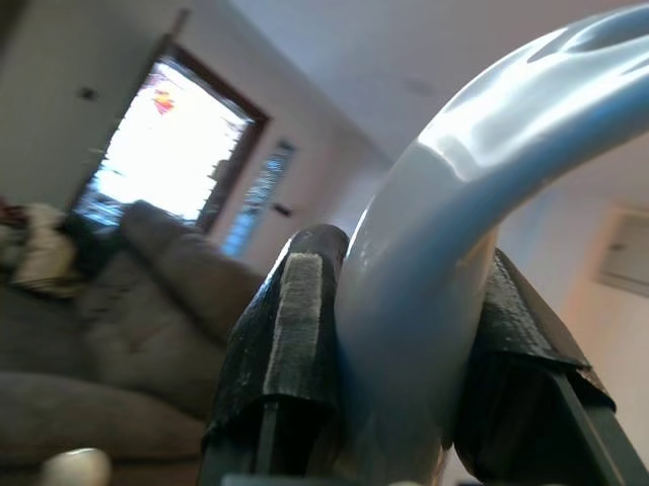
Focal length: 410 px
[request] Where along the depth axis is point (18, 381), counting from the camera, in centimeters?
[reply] 83 centimeters
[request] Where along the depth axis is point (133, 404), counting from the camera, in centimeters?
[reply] 90 centimeters
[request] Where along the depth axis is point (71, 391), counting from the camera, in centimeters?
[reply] 85 centimeters
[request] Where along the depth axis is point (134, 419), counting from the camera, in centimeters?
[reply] 86 centimeters
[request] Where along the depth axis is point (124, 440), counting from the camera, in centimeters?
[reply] 83 centimeters
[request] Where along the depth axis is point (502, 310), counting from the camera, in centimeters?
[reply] 6 centimeters
